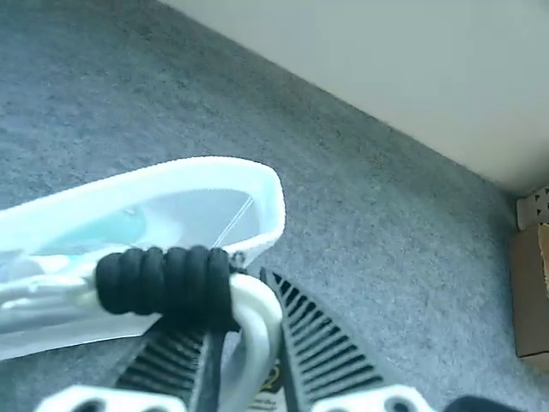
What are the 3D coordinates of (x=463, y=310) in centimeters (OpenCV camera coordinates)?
(19.3, 11.3, 42.5)

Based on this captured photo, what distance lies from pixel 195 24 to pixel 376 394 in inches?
19.74

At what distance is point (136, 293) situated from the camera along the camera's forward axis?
3.77 inches

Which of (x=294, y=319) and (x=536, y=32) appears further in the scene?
(x=536, y=32)

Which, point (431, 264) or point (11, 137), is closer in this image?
point (11, 137)

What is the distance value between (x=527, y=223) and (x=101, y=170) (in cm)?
52.6

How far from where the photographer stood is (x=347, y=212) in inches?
16.70

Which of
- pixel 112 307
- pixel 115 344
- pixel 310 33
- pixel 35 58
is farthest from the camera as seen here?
pixel 310 33

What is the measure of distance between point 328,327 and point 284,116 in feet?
1.274

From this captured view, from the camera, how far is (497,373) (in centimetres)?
40.9

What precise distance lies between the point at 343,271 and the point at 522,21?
1.166 ft

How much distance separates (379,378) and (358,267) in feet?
1.039

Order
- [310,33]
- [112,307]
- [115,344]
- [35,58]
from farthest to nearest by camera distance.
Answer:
1. [310,33]
2. [35,58]
3. [115,344]
4. [112,307]

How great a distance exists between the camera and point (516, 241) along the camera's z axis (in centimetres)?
51.2

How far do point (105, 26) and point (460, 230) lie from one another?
1.560ft

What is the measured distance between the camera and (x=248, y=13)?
1.603 feet

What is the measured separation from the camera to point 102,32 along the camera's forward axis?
0.423 meters

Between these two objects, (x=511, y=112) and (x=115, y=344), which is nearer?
(x=115, y=344)

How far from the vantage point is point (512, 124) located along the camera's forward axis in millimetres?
542

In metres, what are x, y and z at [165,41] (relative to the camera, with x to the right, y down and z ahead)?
(-0.141, -0.191, 0.451)

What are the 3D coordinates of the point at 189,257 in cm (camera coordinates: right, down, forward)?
(-2.5, 1.3, 10.0)

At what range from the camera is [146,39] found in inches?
17.38

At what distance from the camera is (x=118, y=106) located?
0.383 meters
